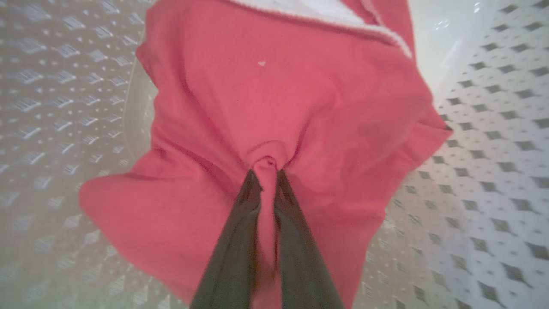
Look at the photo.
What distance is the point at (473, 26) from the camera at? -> 12.3 cm
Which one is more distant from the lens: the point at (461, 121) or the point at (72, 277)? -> the point at (461, 121)
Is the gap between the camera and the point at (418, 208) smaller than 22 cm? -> yes
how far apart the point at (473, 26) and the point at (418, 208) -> 11.9 cm
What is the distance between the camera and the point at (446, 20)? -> 12.6 cm
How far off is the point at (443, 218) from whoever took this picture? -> 11.8 cm
